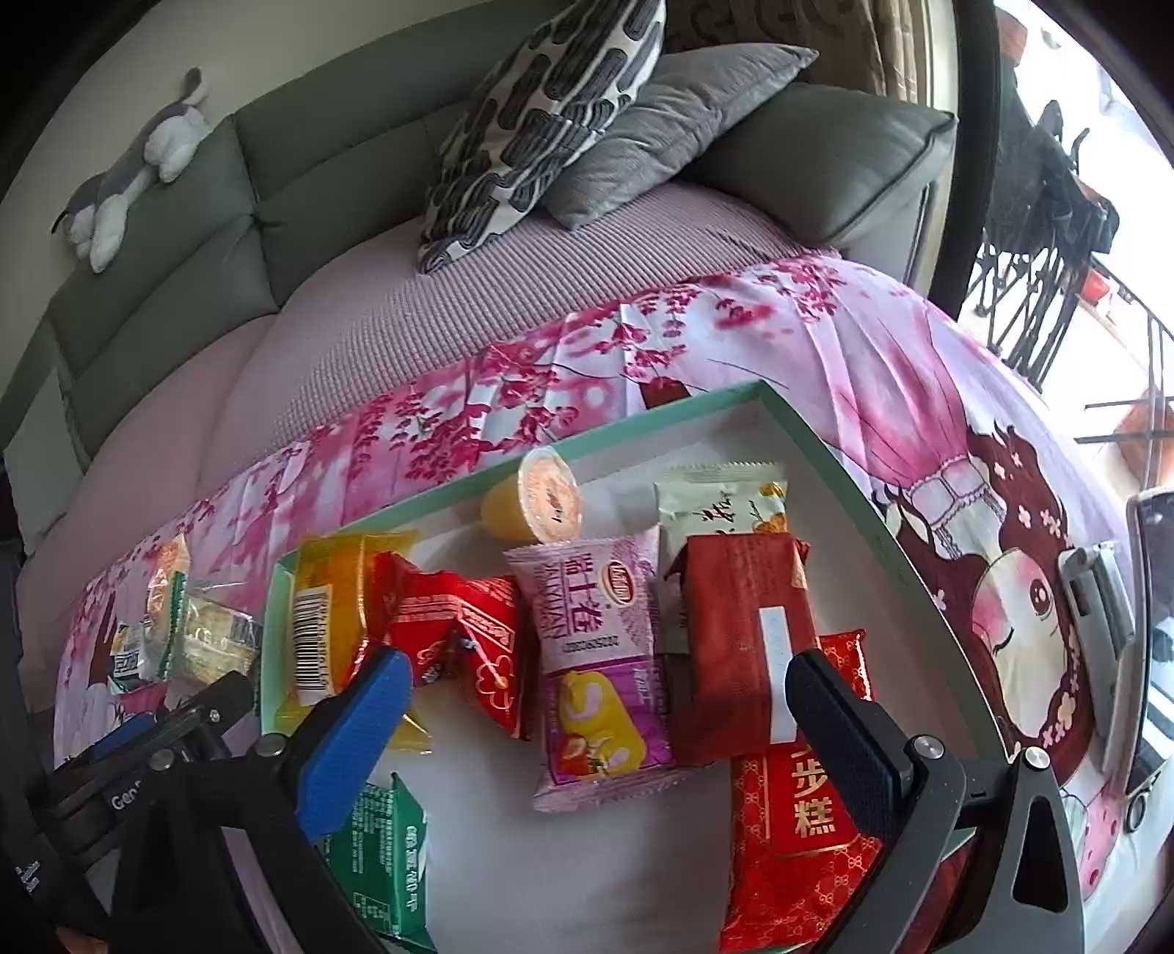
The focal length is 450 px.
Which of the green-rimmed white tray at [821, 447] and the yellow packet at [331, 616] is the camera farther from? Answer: The green-rimmed white tray.
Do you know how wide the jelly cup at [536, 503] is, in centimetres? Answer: Roughly 4.8 cm.
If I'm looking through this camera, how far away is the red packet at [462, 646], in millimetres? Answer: Roughly 150 mm.
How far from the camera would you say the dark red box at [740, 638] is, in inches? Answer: Roughly 5.2 in.
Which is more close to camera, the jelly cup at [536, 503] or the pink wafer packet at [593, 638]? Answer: The pink wafer packet.
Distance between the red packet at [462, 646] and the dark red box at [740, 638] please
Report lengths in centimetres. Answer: Roughly 9.4 cm.
